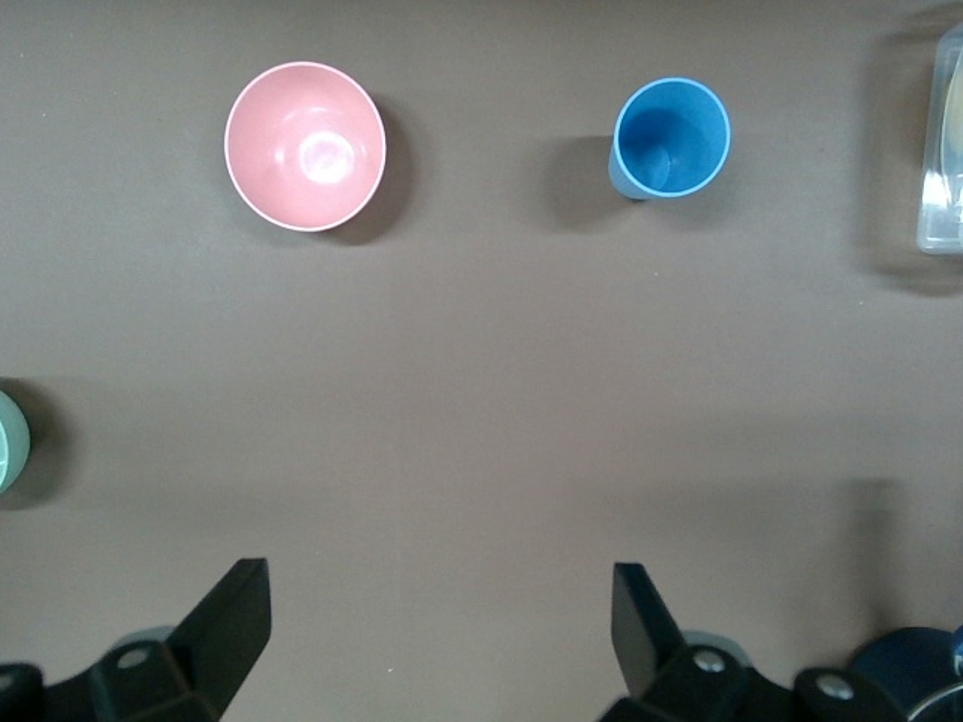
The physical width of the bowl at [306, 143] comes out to 13.4 centimetres.
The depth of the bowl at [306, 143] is 51.8 centimetres.
